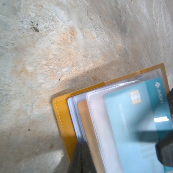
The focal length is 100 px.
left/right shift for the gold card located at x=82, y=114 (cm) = right 0.2
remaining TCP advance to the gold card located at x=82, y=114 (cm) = 1.0
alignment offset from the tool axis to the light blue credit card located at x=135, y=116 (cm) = right 4.8; up 3.1
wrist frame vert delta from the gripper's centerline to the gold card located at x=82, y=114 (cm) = up 3.1
